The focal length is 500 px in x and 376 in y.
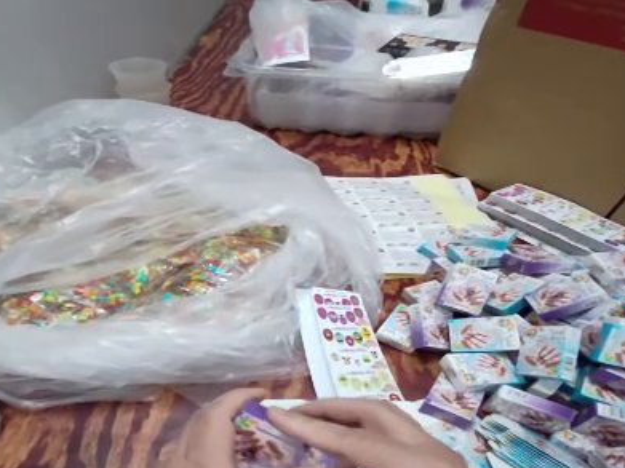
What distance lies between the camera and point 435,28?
0.977 metres

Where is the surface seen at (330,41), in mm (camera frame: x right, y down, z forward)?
(25, -415, 920)

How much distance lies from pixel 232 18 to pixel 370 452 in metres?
1.607

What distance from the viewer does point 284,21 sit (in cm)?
87.6

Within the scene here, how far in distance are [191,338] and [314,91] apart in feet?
2.029

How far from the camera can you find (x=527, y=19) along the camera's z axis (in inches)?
24.87

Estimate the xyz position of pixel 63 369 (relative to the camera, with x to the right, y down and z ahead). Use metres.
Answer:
(-0.199, 0.143, 0.372)

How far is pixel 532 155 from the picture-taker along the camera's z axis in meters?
0.693

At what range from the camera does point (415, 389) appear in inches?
17.60

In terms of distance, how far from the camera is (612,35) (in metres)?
0.569

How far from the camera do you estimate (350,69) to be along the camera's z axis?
0.849 m

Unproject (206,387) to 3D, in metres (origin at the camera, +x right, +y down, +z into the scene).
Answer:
(-0.096, 0.185, 0.428)

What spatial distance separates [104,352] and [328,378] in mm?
191

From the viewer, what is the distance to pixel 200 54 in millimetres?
1269

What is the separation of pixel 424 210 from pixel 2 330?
0.519 m

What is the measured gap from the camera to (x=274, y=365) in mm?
439
